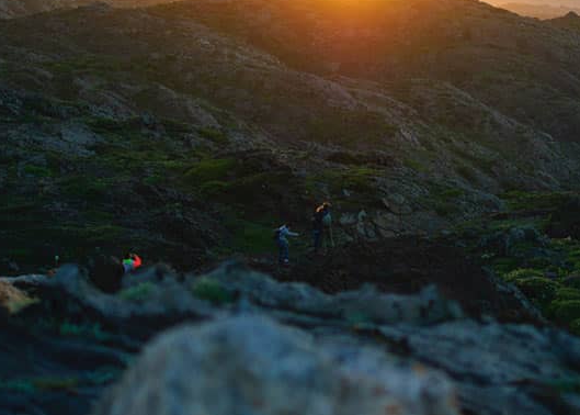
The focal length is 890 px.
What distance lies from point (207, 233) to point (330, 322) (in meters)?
35.0

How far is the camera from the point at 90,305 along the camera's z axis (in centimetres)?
1855

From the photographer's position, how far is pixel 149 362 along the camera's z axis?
8242 millimetres

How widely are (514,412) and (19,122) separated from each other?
6783cm

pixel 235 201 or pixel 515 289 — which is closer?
pixel 515 289

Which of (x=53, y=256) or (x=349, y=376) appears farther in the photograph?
(x=53, y=256)

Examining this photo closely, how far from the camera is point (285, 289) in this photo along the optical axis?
1906cm

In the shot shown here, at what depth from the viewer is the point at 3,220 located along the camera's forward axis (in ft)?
166

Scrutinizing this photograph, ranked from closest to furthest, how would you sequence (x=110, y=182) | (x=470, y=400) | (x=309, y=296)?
(x=470, y=400), (x=309, y=296), (x=110, y=182)

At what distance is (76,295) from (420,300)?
702 centimetres

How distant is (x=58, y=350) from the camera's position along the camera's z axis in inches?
688

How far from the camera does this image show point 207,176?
2563 inches

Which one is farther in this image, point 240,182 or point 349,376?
point 240,182

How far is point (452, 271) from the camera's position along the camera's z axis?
3315 centimetres

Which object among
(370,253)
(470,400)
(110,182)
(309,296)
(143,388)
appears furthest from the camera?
(110,182)

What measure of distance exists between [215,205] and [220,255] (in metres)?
9.96

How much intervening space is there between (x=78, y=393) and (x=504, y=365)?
24.9ft

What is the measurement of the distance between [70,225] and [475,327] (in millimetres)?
36109

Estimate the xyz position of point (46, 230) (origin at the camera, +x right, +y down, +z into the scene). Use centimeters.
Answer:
(-1297, 118, 4904)

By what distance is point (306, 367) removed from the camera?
822 centimetres

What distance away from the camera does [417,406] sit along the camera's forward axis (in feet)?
28.2

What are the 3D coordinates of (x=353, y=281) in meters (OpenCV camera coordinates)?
(2.26, 2.61, 31.52)

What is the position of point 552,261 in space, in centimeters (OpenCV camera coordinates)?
(1501, 313, 5033)
